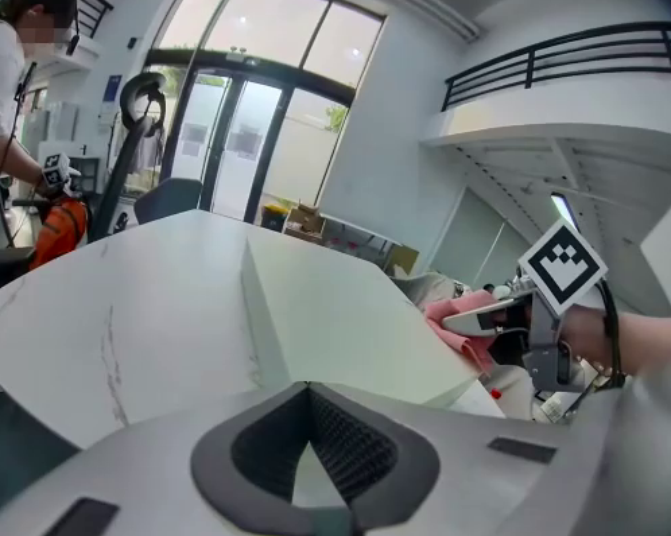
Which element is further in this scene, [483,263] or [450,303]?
[483,263]

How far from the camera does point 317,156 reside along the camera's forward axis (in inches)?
120.25

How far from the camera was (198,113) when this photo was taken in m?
2.308

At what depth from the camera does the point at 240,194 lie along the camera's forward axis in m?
2.978

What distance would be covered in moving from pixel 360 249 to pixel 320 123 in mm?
2092

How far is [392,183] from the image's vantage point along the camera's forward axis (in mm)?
3174

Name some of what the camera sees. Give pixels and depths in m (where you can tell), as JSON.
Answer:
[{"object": "cloth", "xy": [449, 310], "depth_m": 0.261}, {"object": "board", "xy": [322, 323]}]

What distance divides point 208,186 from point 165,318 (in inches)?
135.76

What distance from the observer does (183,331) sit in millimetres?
165

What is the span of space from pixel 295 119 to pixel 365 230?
205.2 cm

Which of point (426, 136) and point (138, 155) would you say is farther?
point (426, 136)

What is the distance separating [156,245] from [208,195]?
324.7cm

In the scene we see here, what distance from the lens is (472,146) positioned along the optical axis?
271.7cm

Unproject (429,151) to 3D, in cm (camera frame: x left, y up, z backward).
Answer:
(-157.6, 192.3, -308.0)

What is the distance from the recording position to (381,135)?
2864mm

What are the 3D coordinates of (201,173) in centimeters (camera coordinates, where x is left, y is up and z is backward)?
(204.7, 154.8, -265.4)

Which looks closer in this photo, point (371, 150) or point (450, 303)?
point (450, 303)

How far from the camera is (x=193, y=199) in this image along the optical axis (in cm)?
100.2
